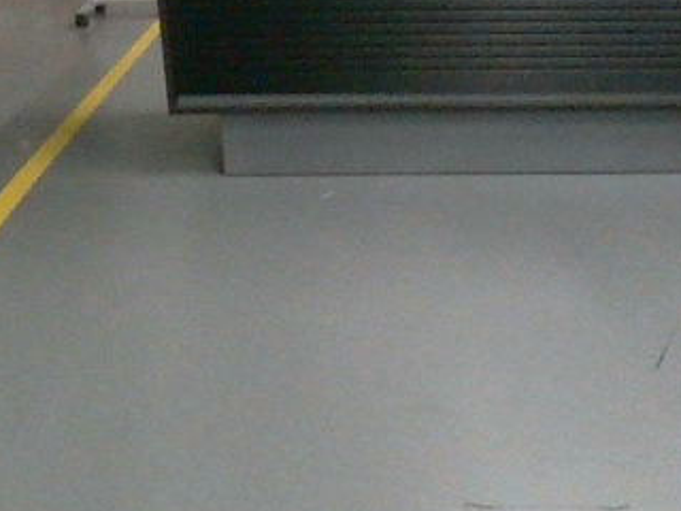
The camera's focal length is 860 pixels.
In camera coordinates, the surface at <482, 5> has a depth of 1.66 m.
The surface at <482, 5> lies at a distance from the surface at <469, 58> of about 0.10 m.
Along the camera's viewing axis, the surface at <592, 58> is 1.71 m out.
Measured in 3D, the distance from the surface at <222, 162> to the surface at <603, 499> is 1.25 m.
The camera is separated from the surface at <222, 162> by 1.94 m.
